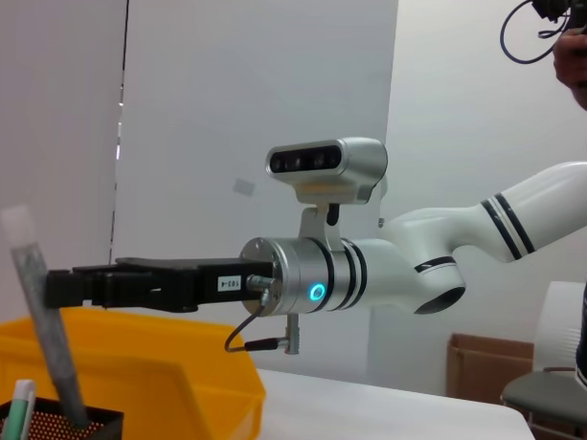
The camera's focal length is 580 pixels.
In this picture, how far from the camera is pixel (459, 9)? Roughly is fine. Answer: Around 260 cm
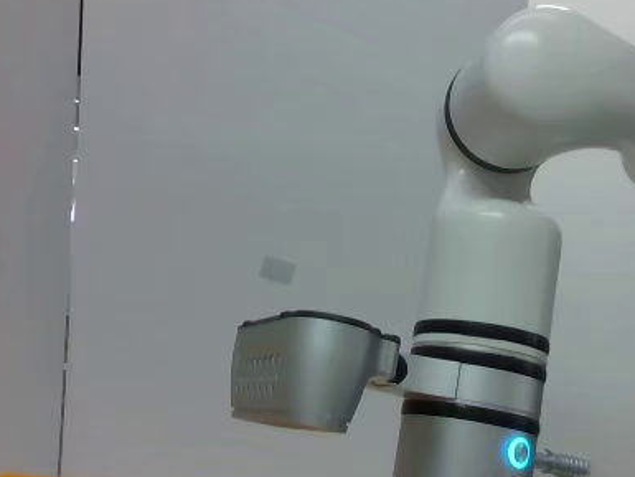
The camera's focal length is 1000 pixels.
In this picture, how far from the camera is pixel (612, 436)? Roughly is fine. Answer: Around 262 cm
